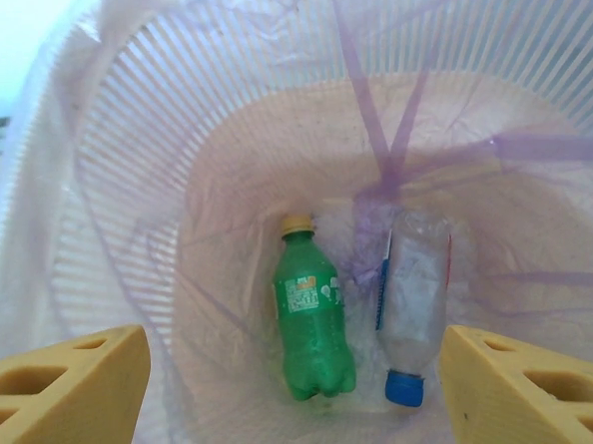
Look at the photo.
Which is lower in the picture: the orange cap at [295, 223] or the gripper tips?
The gripper tips
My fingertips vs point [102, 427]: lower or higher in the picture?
Higher
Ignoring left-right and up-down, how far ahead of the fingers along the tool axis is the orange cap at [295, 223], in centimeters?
26.4 centimeters
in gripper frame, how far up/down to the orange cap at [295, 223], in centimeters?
Down by 11.9 centimeters
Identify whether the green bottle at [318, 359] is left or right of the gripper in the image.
Right
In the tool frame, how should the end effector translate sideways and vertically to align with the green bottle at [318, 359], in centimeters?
Right by 2.0 centimeters; down by 18.9 centimeters
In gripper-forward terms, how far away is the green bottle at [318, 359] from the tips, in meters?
0.162 meters
